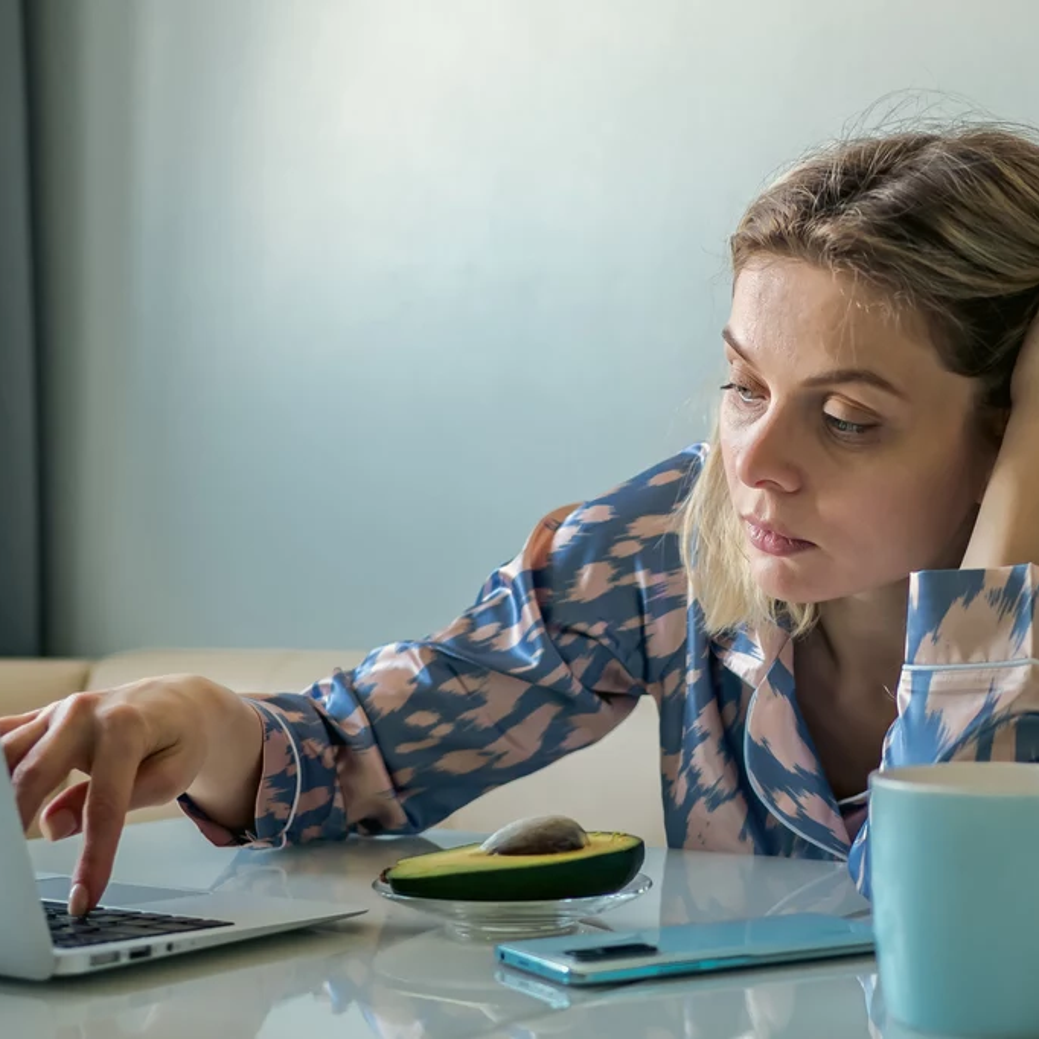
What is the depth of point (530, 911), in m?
0.769
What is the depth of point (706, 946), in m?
0.694
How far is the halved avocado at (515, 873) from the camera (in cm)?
77.7
